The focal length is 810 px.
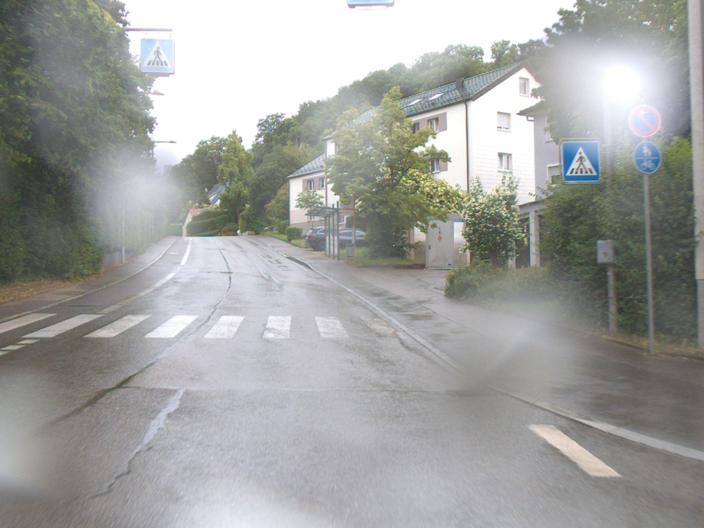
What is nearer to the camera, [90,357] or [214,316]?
[90,357]

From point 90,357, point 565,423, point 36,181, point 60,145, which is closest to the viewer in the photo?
point 565,423

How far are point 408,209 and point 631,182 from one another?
88.5 feet

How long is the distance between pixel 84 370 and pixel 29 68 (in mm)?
10927

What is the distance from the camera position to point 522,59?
493 inches

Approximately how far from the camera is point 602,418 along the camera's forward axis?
24.0 ft

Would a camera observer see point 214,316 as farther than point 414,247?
No

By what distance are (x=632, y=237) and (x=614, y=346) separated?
1571 millimetres

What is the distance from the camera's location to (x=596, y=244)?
42.8 feet

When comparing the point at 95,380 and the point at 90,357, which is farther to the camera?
the point at 90,357

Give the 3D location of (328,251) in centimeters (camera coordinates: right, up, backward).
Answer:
(-144, 73, -4949)

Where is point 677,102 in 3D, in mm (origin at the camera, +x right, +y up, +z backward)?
(4084, 1933, -10214)

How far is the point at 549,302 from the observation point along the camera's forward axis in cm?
1611

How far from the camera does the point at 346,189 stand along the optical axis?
4012 centimetres

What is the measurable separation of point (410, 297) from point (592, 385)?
13.0m

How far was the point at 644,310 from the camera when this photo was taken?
12.0 metres

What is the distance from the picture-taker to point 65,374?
9764 mm

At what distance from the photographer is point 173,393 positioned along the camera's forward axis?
8450mm

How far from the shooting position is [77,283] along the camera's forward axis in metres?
25.7

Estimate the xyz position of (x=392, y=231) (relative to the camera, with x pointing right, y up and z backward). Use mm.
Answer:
(2126, 1623, -42194)

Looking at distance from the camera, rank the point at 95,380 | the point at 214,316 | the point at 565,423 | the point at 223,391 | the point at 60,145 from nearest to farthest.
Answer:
the point at 565,423, the point at 223,391, the point at 95,380, the point at 214,316, the point at 60,145

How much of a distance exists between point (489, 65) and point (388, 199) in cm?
2657

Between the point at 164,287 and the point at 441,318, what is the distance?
11.7 metres
